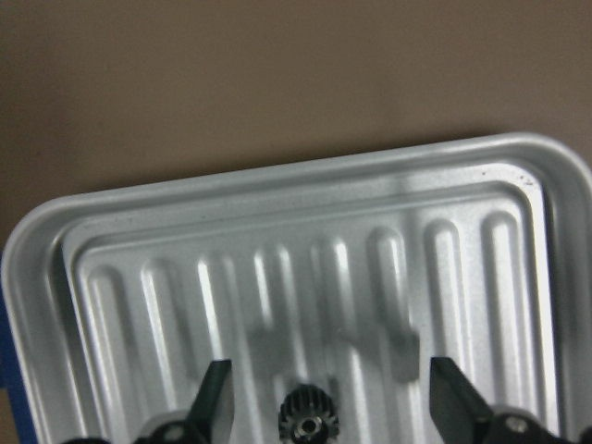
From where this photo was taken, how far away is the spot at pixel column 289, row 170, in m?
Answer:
Its depth is about 0.141 m.
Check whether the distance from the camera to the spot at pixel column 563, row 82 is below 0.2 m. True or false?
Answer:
true
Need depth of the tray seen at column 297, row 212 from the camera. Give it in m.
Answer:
Depth: 0.150 m.
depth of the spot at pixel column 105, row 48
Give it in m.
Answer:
0.146 m from the camera.
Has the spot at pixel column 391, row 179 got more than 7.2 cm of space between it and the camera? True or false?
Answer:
true
